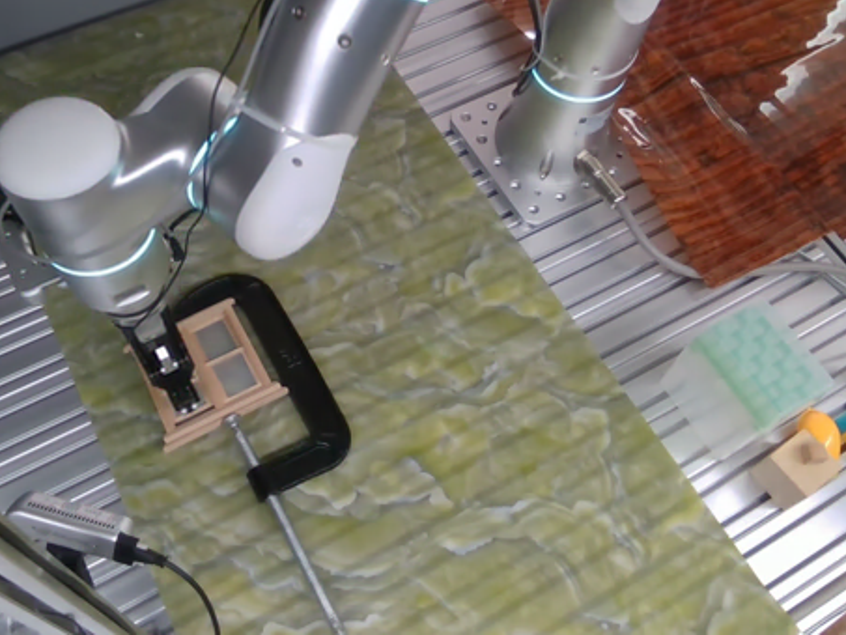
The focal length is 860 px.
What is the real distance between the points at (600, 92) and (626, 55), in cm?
6.0
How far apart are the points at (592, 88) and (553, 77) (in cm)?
5.0
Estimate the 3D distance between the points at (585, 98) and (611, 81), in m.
0.037
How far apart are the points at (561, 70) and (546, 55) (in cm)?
2.7
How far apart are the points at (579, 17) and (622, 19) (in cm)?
4.8
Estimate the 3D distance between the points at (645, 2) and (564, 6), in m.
0.092
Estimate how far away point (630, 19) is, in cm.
96.6
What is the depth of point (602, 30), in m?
0.982
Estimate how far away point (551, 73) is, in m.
1.070
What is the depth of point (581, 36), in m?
0.999
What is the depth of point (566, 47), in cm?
102.3
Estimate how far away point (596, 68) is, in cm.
103.2
